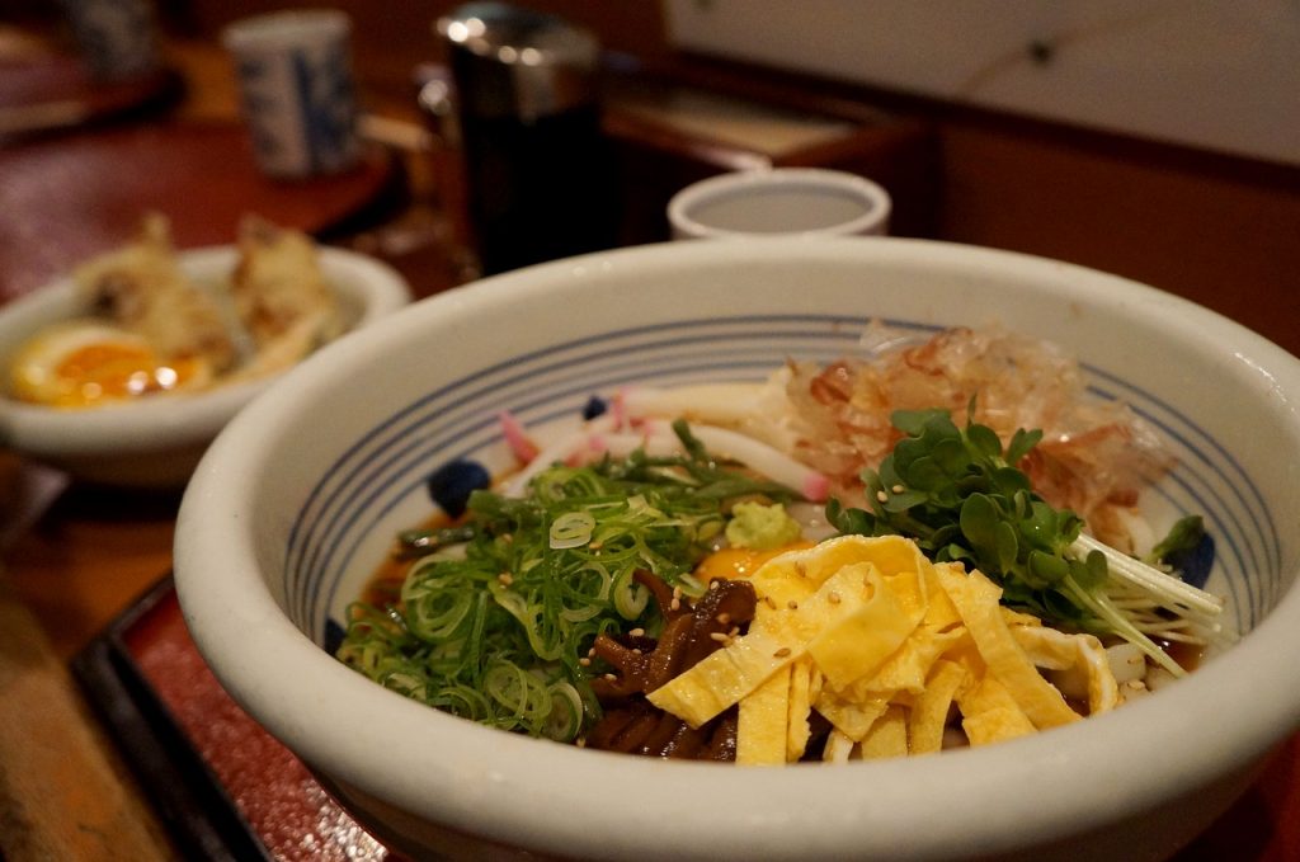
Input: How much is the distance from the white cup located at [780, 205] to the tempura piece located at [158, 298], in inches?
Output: around 8.5 in
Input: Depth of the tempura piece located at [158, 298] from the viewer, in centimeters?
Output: around 50.1 cm
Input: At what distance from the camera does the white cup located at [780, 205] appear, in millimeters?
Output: around 445 mm
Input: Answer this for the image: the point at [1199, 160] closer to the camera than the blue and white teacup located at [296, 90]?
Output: yes
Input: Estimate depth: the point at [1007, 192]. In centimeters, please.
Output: around 47.4 cm
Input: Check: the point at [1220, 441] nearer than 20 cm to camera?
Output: no
